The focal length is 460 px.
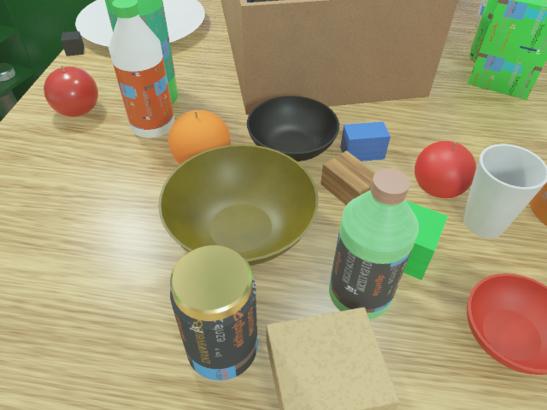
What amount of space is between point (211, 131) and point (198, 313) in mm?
293

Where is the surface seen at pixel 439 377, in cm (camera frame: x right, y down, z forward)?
(15.9, 16.6, 44.4)

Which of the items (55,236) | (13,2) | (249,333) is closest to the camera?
(249,333)

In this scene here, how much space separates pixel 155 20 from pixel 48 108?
9.25 inches

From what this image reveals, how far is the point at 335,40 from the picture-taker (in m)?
0.65

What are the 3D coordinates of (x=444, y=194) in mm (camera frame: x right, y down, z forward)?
(211, -13, 572)

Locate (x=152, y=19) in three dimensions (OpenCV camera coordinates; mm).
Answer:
(-163, -251, 625)

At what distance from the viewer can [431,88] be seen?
74.3cm

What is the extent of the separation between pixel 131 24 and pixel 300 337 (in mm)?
424

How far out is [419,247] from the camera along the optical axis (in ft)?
1.59

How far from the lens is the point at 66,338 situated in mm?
467

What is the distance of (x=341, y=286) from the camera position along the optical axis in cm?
46.3

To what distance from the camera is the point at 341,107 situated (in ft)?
2.41

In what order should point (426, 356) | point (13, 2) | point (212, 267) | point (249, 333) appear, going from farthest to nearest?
point (13, 2) → point (426, 356) → point (249, 333) → point (212, 267)

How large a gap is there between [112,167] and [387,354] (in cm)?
42.6

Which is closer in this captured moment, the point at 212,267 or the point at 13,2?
the point at 212,267

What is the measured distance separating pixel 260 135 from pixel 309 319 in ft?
1.02

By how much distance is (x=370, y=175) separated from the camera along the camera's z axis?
22.59 inches

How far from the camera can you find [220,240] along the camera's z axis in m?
0.55

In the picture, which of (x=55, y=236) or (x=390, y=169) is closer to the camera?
(x=390, y=169)

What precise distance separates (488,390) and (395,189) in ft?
0.73

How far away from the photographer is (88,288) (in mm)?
507
